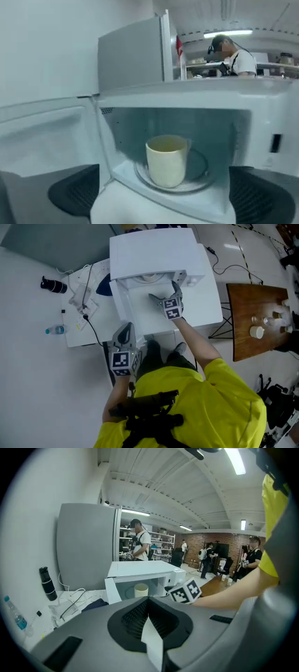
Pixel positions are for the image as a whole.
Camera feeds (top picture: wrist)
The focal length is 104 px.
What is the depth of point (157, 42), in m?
0.507
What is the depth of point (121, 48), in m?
0.573
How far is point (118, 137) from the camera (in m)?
0.289
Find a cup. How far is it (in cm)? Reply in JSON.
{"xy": [166, 161], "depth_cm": 18.3}
